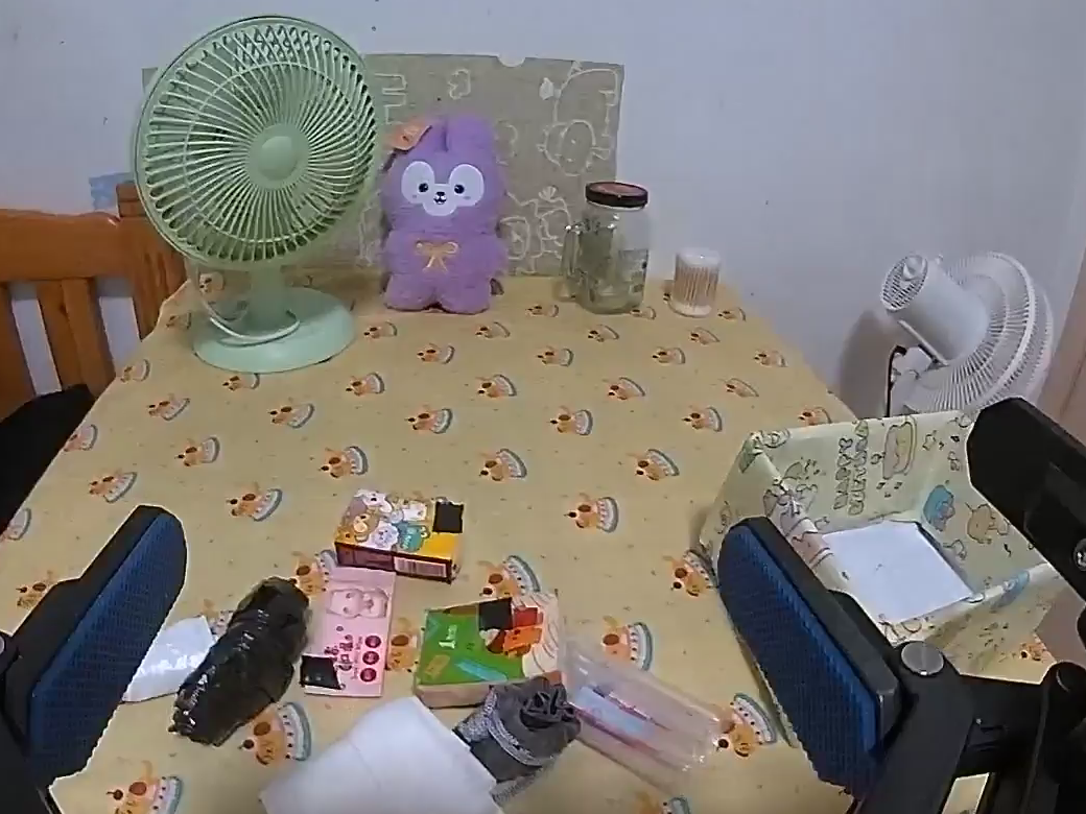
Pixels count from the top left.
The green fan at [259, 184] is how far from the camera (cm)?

approx. 48.2cm

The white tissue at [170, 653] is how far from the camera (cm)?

approx. 28.5cm

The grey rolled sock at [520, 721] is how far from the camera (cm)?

approx. 22.5cm

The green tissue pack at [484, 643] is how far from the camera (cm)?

approx. 28.9cm

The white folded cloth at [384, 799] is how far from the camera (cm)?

approx. 20.5cm

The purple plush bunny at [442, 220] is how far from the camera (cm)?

approx. 69.5cm

